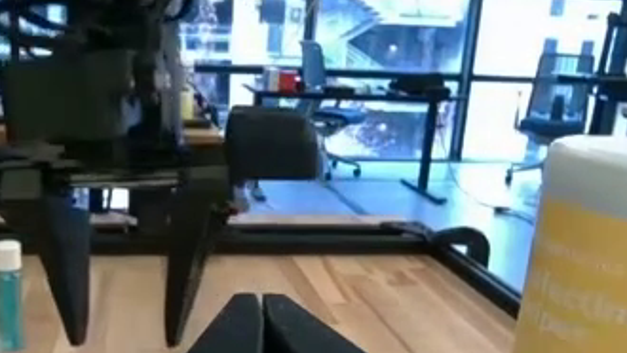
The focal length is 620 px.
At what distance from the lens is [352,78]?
486.0cm

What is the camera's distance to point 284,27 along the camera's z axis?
4.795m

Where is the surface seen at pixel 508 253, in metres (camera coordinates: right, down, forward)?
(1.002, 0.410, 3.420)

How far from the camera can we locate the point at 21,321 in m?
0.485

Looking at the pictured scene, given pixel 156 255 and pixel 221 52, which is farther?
pixel 221 52

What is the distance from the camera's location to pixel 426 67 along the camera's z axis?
5.173 m

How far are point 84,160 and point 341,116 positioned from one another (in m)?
4.500

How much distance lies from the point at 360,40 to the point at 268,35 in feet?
2.375

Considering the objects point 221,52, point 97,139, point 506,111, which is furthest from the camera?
point 506,111

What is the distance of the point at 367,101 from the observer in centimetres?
474.0

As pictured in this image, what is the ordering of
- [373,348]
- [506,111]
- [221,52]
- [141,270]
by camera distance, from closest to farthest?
1. [373,348]
2. [141,270]
3. [221,52]
4. [506,111]

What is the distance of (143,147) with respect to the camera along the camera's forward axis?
0.922 ft

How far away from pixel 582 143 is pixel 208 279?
43.3cm

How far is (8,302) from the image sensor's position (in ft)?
1.543

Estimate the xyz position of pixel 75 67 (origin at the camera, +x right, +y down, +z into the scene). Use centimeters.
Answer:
(-9.1, -4.2, 22.8)

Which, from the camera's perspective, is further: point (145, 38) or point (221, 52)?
point (221, 52)

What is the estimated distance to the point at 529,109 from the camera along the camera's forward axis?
5162mm

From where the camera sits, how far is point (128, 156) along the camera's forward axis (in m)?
0.280

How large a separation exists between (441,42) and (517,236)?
2.010 meters

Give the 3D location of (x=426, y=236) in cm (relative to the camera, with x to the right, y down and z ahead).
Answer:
(14.1, 7.8, 82.5)

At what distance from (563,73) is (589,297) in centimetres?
522.7

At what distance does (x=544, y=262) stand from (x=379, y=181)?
4.326 metres

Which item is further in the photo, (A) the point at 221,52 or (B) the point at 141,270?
(A) the point at 221,52
